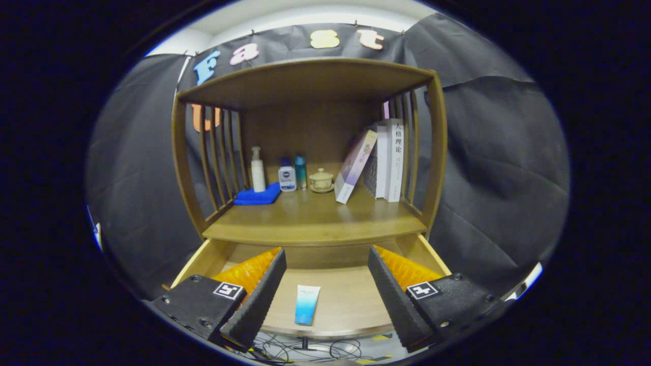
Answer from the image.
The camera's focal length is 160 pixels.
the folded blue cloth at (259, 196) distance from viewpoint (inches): 19
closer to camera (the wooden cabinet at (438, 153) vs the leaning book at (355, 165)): wooden cabinet
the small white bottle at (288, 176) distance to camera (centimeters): 57
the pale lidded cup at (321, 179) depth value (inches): 21
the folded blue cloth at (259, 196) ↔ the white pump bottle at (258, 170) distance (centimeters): 13
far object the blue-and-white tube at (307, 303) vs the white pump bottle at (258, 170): white pump bottle
